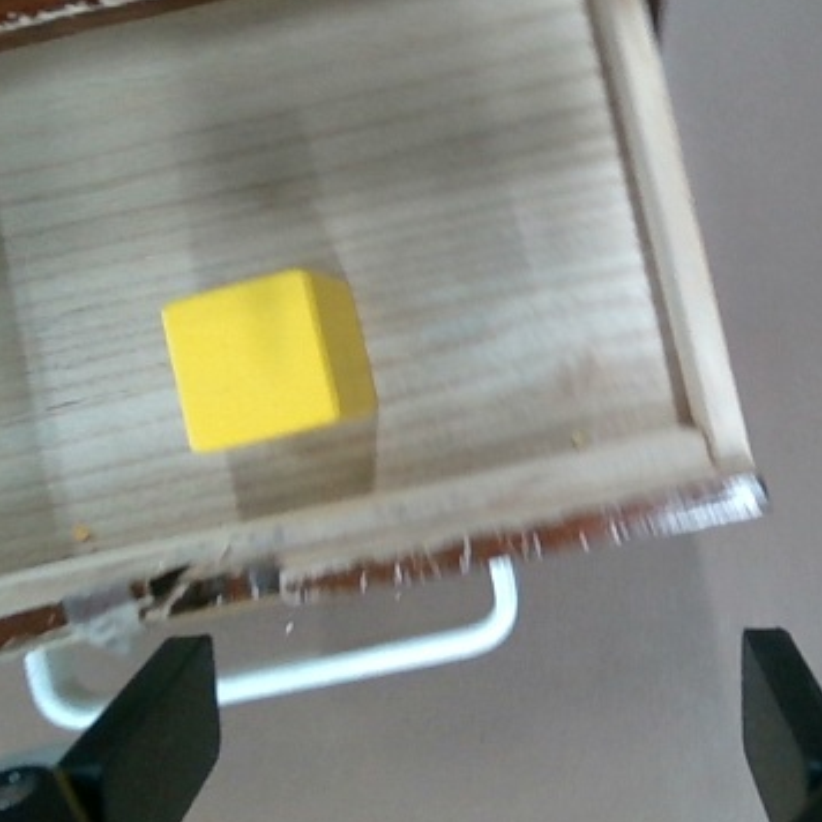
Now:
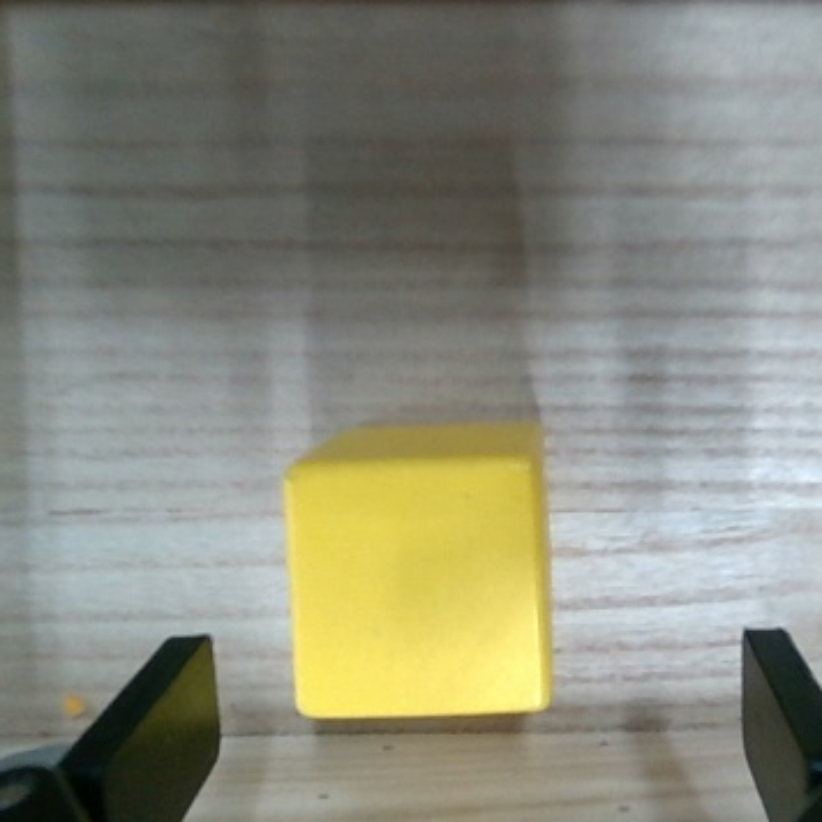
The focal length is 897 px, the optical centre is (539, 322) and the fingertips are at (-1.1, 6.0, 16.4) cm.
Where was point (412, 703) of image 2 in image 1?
[255, 429]
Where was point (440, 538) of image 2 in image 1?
[257, 326]
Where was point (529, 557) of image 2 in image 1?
[310, 326]
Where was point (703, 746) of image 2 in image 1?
[489, 470]
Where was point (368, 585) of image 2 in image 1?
[218, 361]
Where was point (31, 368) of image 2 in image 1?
[22, 317]
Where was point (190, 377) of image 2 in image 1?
[122, 301]
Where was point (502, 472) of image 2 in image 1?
[287, 280]
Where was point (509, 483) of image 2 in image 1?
[293, 285]
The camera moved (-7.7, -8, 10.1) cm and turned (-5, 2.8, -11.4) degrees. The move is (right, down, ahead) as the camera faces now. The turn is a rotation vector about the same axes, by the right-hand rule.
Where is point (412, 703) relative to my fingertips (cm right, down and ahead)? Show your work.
In image 1: (255, 429)
Lens distortion: small
With the camera's turn undone = (255, 429) rotated by (5, -2.8, 11.4) degrees = (199, 289)
Shift in y = 289 - 703 = -414 px
Pixels from centre = 289 - 322 = -33 px
Depth = (focal length * move down - pixels from centre * move ahead) / shift = (897 * (-8) - (-33) * 10.1) / (-414) = (-7176 - (-333.3)) / (-414) = -6842.7 / (-414) = 16.5 cm
Right of the camera = (x - centre x) * depth / focal length = (412 - 539) * 16.5 / 897 = -2.3 cm
Down from the camera = (y - centre y) * depth / focal length = (703 - 322) * 16.5 / 897 = 7.0 cm
From the fingertips = (right, down, depth) - fingertips = (-2.3, 7.0, 16.5) - (-1.1, 6.0, 16.4) = (-1.2, 1.0, 0.1) cm
If I closed now, would that point be between the fingertips? maybe
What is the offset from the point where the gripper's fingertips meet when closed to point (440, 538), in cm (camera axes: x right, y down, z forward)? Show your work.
In image 1: (257, 326)
Lens distortion: small
With the camera's turn undone = (257, 326) rotated by (5, -2.8, 11.4) degrees = (219, 186)
Shift in y = 186 - 538 = -352 px
Pixels from centre = 186 - 322 = -136 px
Depth = (focal length * move down - pixels from centre * move ahead) / shift = (897 * (-8) - (-136) * 10.1) / (-352) = (-7176 - (-1373.6)) / (-352) = -5802.4 / (-352) = 16.5 cm
Right of the camera = (x - centre x) * depth / focal length = (440 - 539) * 16.5 / 897 = -1.8 cm
Down from the camera = (y - centre y) * depth / focal length = (538 - 322) * 16.5 / 897 = 4.0 cm
From the fingertips = (right, down, depth) - fingertips = (-1.8, 4.0, 16.5) - (-1.1, 6.0, 16.4) = (-0.7, -2.0, 0.1) cm
If I closed now, would that point be between the fingertips? no
